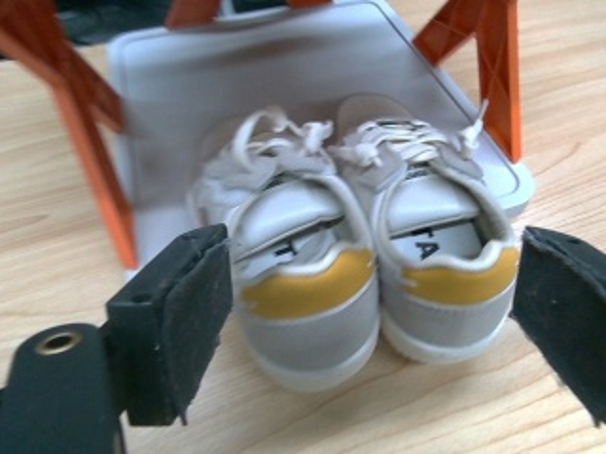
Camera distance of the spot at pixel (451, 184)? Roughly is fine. Looks like 18 cm.
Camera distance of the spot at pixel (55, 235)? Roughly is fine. Looks like 25 cm.
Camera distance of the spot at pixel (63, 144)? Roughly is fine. Looks like 29 cm.
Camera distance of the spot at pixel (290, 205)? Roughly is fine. Looks like 16 cm.
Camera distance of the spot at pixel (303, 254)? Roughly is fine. Looks like 16 cm.
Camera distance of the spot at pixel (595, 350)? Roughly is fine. Looks like 7 cm.
